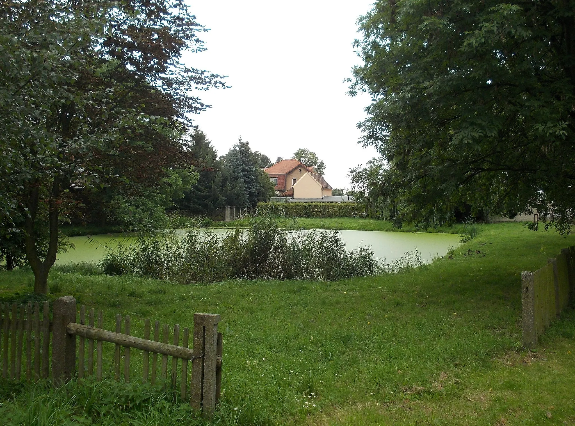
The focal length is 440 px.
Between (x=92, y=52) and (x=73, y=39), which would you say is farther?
(x=92, y=52)

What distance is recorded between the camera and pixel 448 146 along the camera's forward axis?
29.6ft

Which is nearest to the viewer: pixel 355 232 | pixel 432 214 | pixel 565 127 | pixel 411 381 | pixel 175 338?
pixel 175 338

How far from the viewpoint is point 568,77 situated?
7574 millimetres

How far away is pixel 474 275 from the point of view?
10883 millimetres

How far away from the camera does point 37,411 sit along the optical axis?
3.47m

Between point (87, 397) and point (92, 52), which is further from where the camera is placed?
point (92, 52)

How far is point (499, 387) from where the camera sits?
4348 millimetres

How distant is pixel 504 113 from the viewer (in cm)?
857

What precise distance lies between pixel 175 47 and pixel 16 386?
6.15m

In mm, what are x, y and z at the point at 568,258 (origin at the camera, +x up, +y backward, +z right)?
(-786, -7652, 4897)

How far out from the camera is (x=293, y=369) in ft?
16.6

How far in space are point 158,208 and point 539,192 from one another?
67.7 ft

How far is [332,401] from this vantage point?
4273 millimetres

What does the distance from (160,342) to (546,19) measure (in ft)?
27.2

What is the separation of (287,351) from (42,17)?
500 centimetres

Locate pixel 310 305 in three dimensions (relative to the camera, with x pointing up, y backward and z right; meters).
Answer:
(-1.83, -8.66, 0.45)

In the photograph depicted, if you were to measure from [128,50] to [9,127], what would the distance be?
4.22m

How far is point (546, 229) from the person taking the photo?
12562 mm

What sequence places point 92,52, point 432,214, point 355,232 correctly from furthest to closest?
point 355,232
point 432,214
point 92,52

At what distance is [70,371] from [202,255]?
8.57m

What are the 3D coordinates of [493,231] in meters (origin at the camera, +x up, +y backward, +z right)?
(-1.09, -25.53, 11.99)
